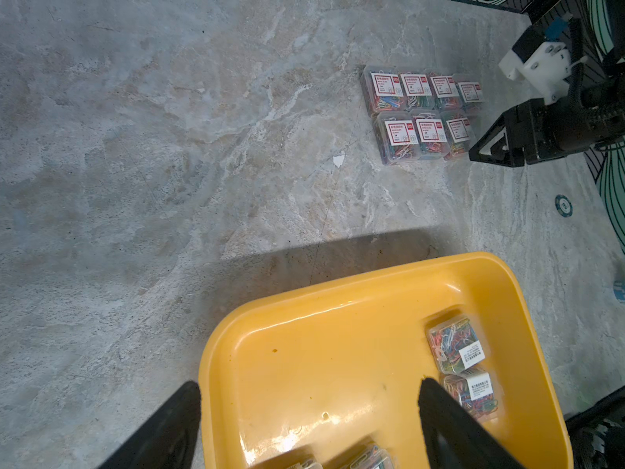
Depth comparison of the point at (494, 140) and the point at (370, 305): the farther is the point at (494, 140).
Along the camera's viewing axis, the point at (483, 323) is 34.1 cm out.
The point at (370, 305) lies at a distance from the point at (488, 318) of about 15.8 cm.
